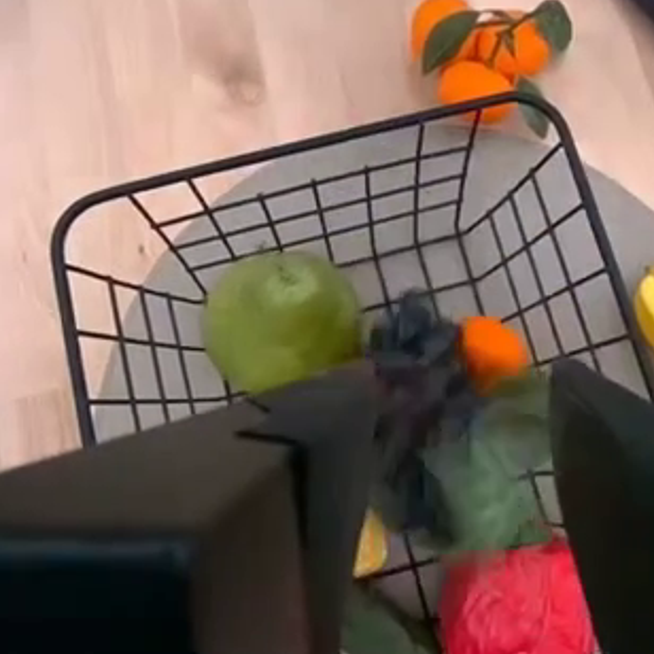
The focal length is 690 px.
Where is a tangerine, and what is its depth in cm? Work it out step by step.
Pixel: (493, 349)
Endpoints: (477, 316), (506, 378)
Size in pixels = sqrt((506 - 477)^2 + (378 - 316)^2) = 68 px
Physical size: about 3.4 cm
Depth = focal length * physical size / size in pixels = 690 * 3.4 / 68 = 34.5 cm
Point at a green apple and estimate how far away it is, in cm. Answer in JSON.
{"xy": [281, 319], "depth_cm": 32.4}
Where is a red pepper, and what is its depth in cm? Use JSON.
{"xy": [521, 606], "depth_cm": 30.5}
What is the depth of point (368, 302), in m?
0.402
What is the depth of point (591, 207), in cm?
28.4
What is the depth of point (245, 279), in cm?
34.6
